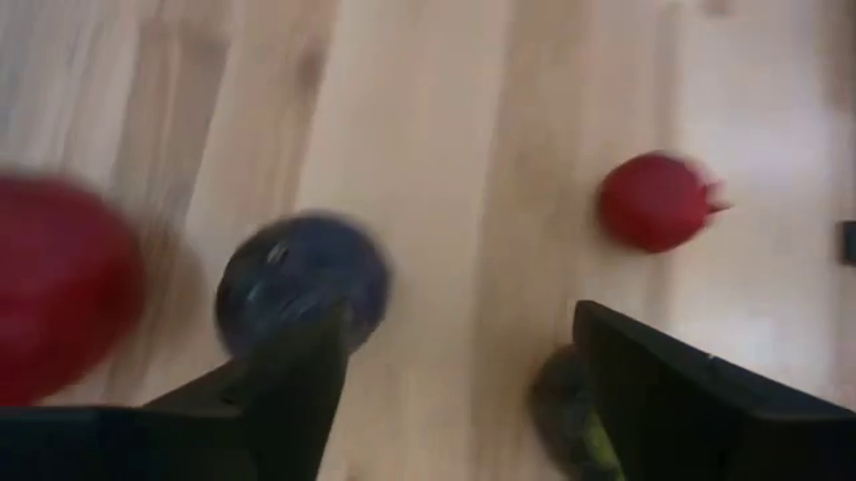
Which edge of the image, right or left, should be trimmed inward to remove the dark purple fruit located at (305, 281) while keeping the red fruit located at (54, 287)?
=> right
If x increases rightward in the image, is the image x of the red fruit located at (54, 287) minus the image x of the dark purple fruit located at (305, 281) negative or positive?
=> negative
